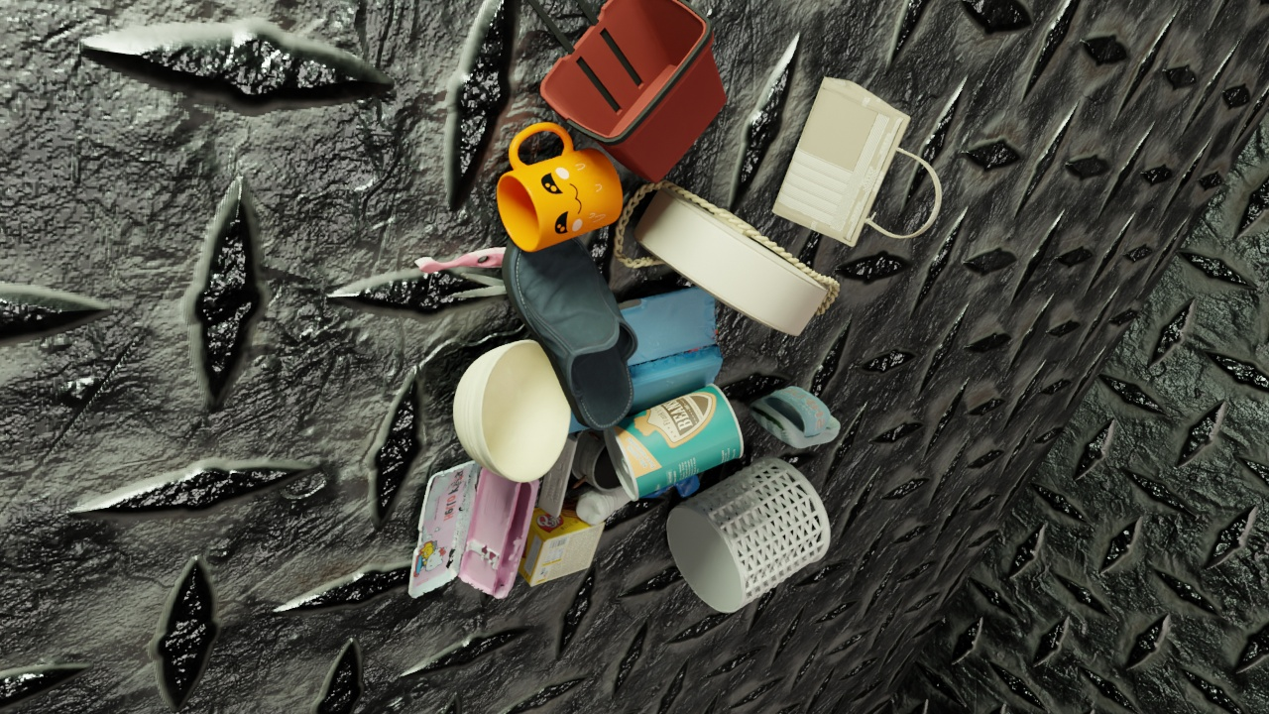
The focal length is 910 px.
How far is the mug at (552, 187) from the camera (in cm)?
87.7
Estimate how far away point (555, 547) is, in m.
1.20
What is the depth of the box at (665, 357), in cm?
109.4
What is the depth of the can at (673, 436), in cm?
112.1
